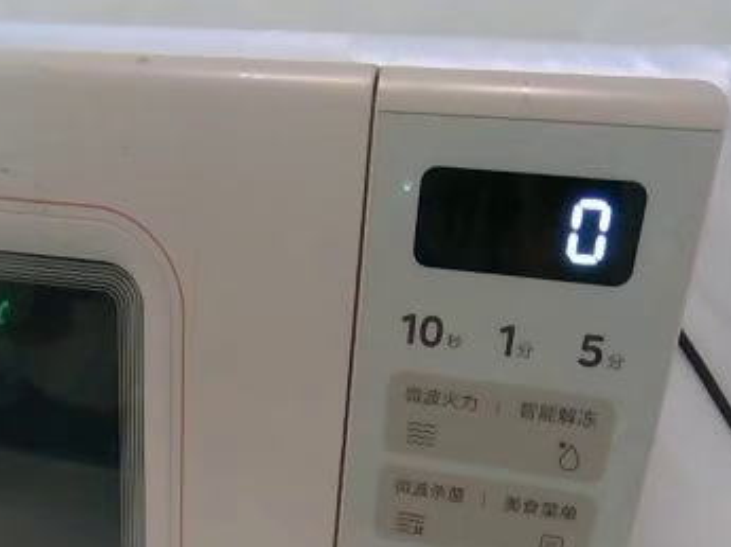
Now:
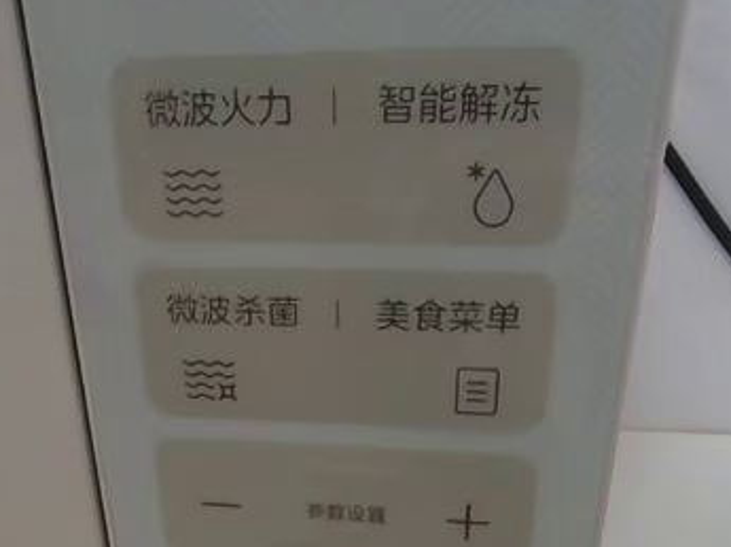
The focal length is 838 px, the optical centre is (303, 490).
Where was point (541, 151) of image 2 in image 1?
[594, 440]
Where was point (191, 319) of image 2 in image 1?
[407, 492]
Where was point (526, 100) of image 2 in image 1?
[590, 418]
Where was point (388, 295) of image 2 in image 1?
[511, 494]
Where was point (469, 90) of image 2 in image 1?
[563, 409]
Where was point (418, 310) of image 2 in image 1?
[525, 504]
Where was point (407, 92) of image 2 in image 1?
[534, 406]
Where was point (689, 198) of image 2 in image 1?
[716, 401]
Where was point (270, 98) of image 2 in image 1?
[467, 398]
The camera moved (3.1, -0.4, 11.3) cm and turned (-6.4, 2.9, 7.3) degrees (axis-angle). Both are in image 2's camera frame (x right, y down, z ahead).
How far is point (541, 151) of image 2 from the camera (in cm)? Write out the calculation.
In image 1: (594, 440)
Lens distortion: small
Without the rotation = (594, 440) rotated by (6.4, -2.9, -7.3) degrees = (537, 313)
Parallax in y = 313 - 151 = 162 px
Pixels from centre = 313 - 490 = -177 px
Depth = (focal length * move down - pixels from centre * move ahead) / parallax = (838 * (-0.4) - (-177) * 11.3) / 162 = (-335.2 - (-2000.1)) / 162 = 1664.9 / 162 = 10.3 cm
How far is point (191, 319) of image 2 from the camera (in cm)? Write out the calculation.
In image 1: (407, 492)
Lens distortion: small
Without the rotation = (407, 492) rotated by (6.4, -2.9, -7.3) degrees = (358, 388)
Parallax in x = 358 - 191 = 167 px
Pixels from centre = 358 - 303 = 55 px
Depth = (focal length * move right - pixels from centre * move ahead) / parallax = (838 * 3.1 - 55 * 11.3) / 167 = (2597.8 - 621.5) / 167 = 1976.3 / 167 = 11.8 cm
